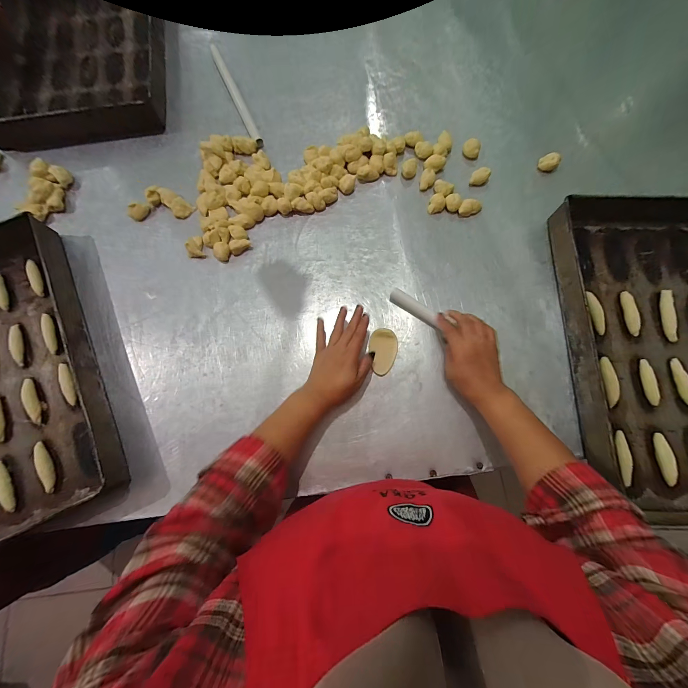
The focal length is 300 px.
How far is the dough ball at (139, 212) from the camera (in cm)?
57.3
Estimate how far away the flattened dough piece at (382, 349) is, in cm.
50.8
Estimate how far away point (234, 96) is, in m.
0.625
